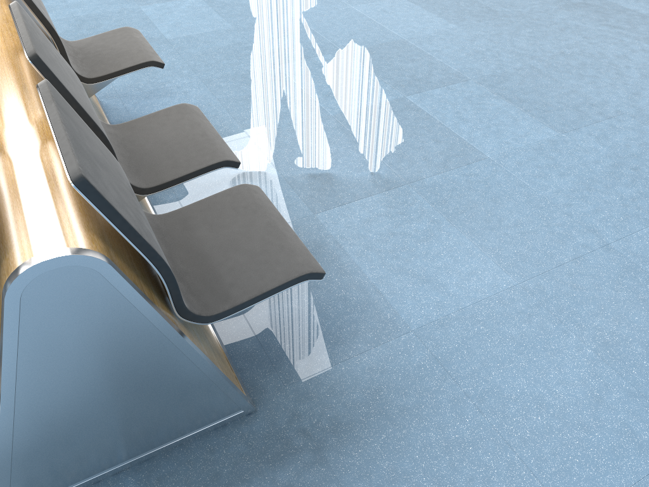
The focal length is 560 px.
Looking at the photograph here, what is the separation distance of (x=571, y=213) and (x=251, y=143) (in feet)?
4.80

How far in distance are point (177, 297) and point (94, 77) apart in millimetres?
1625

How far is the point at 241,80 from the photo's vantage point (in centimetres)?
343

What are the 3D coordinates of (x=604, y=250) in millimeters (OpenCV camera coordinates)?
(1140, 30, 2289)

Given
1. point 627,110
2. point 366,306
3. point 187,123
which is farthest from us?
point 627,110

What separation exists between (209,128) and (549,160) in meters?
1.68

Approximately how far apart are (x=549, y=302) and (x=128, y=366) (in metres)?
1.49

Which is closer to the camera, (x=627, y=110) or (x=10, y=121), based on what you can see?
(x=10, y=121)

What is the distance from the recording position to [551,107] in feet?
10.5

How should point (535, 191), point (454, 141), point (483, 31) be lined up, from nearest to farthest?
point (535, 191) < point (454, 141) < point (483, 31)

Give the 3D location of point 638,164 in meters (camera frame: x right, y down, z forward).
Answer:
(1.55, -0.39, 2.77)

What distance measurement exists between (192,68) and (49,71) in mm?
2084

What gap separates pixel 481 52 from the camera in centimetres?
379

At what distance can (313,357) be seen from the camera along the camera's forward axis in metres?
1.87

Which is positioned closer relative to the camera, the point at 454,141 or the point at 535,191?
the point at 535,191

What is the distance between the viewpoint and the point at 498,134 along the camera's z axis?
2.98 meters

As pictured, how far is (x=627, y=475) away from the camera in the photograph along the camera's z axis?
1577 mm

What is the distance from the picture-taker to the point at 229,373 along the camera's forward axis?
1.67 meters

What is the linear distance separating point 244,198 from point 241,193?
0.03m

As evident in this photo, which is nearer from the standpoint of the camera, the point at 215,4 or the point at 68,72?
the point at 68,72

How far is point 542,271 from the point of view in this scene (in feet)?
7.19

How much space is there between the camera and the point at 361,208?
97.6 inches

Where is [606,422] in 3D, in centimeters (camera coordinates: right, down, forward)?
(85, 54, 170)
